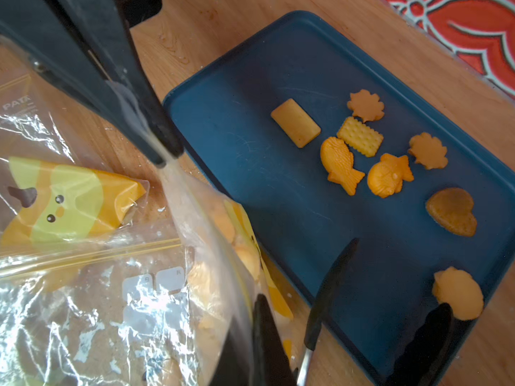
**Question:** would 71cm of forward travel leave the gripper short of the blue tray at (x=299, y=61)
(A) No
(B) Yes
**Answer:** A

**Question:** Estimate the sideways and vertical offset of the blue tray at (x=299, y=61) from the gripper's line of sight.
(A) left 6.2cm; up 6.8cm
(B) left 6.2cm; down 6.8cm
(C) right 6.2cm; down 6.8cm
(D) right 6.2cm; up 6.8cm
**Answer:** D

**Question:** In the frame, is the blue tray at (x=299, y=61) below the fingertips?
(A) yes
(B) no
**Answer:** B

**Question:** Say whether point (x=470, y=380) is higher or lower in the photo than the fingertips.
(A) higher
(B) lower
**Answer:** B

